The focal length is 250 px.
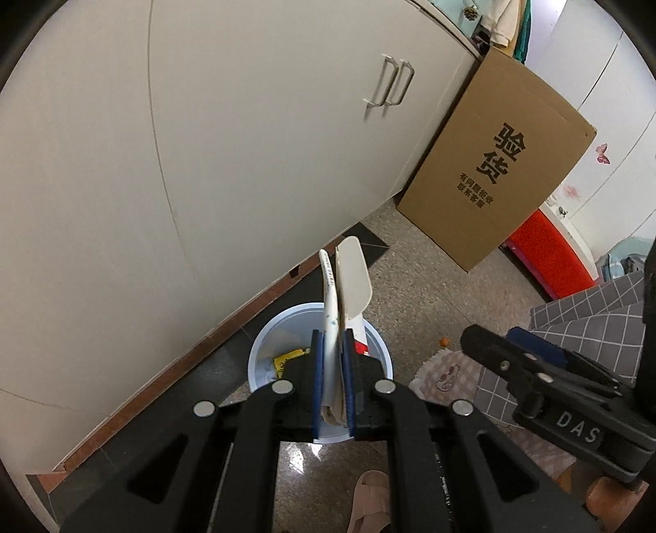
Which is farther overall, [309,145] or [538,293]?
[538,293]

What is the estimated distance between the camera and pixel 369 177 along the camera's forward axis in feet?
2.058

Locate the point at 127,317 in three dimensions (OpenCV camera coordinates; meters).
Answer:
(-0.284, 0.061, 0.267)

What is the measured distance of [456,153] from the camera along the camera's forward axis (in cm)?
73.5

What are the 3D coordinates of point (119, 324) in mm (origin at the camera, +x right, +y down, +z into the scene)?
(-297, 72, 259)

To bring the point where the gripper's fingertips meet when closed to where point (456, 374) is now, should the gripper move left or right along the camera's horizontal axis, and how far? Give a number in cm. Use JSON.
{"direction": "right", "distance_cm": 24.0}

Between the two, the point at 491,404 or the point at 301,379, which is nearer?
the point at 301,379

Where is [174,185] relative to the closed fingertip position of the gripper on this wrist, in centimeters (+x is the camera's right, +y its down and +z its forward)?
(-15.8, -12.5, 8.0)

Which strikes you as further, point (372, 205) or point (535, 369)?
point (372, 205)

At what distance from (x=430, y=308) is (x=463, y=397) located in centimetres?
48.4

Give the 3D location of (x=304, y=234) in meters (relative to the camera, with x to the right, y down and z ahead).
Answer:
(-0.058, -0.093, 0.582)

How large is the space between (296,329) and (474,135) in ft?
2.667

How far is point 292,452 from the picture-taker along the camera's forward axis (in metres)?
0.500

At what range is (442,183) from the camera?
0.845 meters

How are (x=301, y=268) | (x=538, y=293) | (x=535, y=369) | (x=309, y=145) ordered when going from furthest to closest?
(x=538, y=293) > (x=301, y=268) > (x=309, y=145) > (x=535, y=369)

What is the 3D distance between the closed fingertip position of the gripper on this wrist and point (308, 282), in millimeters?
640

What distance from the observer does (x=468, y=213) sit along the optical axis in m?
0.838

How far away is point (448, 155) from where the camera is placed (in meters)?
0.764

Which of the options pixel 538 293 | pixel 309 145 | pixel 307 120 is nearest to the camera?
pixel 307 120

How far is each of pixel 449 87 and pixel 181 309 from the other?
2.829 ft

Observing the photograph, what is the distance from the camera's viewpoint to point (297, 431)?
6.3cm

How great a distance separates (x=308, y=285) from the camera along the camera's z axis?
76.3 cm

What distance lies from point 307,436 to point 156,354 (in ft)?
1.597

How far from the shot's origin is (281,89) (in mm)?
218

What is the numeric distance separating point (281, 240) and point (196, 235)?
225 millimetres

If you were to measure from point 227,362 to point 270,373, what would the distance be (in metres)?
0.126

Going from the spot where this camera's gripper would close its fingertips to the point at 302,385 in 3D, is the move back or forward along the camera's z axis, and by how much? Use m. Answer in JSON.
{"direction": "back", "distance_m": 0.053}
